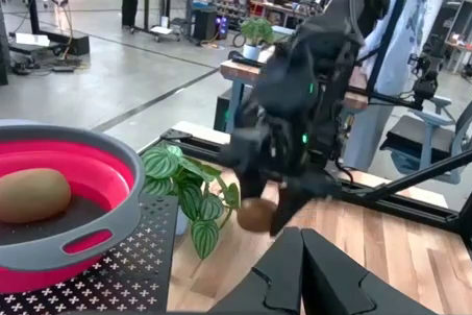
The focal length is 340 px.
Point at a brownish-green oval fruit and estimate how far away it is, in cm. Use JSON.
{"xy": [29, 194], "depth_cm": 31.8}
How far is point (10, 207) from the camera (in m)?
0.310
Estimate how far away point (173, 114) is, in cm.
316.7
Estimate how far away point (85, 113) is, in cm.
281.6
